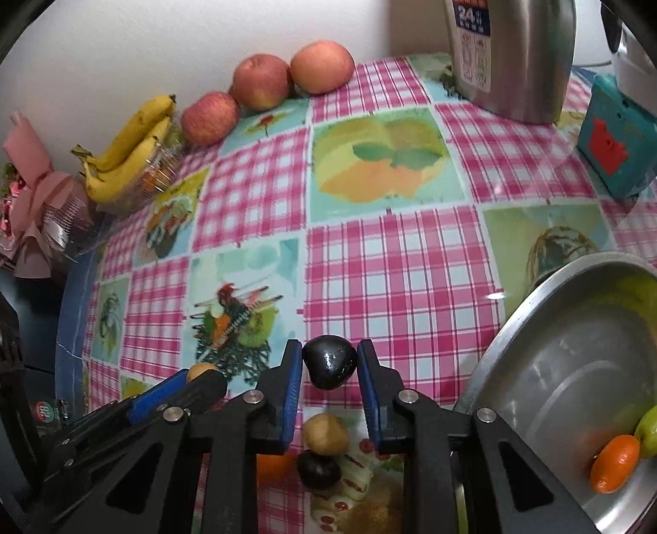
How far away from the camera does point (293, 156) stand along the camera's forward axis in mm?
227

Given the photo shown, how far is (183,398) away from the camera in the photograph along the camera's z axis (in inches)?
4.18

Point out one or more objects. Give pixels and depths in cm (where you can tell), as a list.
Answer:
- steel bowl (537, 328): 10.2 cm
- orange fruit (615, 463)
- dark plum (329, 367): 11.2 cm

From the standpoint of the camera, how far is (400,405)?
70 mm

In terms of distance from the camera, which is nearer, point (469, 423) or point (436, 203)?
point (469, 423)

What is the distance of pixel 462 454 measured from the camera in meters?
0.059

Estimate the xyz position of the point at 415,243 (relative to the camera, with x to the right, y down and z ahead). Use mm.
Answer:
(56, -15, 162)

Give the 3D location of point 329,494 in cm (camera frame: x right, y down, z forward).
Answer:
(0.1, 14.4, 12.0)

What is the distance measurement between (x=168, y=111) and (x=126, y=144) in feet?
0.262

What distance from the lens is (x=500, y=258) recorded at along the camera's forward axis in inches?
5.48

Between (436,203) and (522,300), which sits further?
(436,203)

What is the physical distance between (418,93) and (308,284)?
0.721 feet

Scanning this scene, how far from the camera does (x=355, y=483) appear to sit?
11.9cm

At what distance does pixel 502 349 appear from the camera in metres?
0.095

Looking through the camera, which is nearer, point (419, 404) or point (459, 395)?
point (419, 404)

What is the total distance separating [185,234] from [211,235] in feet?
0.143

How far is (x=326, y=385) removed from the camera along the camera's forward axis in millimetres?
115

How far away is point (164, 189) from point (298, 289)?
0.276 metres
